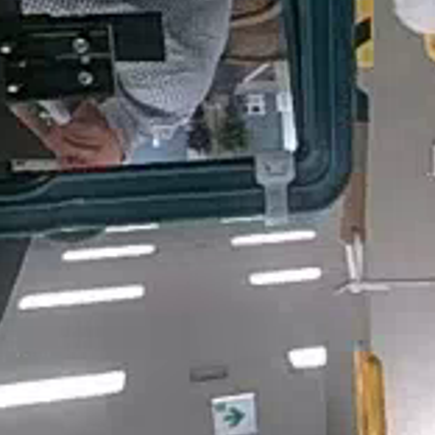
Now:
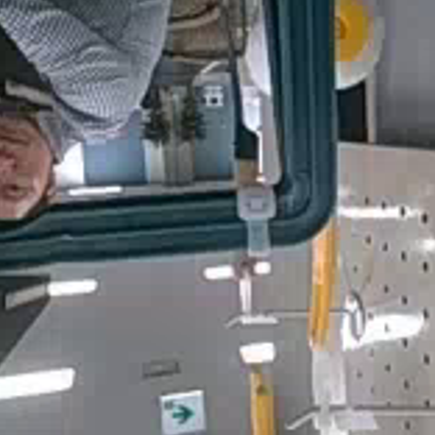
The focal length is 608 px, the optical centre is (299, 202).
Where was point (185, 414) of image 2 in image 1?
[236, 416]
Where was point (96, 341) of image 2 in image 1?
[145, 345]
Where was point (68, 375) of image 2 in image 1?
[118, 378]
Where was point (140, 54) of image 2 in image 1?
[205, 48]
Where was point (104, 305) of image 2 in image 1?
[151, 310]
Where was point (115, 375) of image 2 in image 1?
[164, 378]
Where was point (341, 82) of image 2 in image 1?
out of view
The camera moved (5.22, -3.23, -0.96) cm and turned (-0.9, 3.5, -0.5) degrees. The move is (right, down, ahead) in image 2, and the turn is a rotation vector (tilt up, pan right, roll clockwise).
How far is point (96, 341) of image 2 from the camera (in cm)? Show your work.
In image 1: (145, 345)
Lens distortion: small
Without the rotation = (145, 345) rotated by (0.9, -3.5, 0.5) degrees = (104, 336)
Parallax in x = 104 - 96 = 8 px, too small to triangulate
Depth: about 337.8 cm
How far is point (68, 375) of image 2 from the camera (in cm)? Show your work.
In image 1: (118, 378)
Lens distortion: small
Without the rotation = (118, 378) rotated by (0.9, -3.5, 0.5) degrees = (76, 369)
Parallax in x = 76 - 68 = 8 px, too small to triangulate
Depth: about 324.5 cm
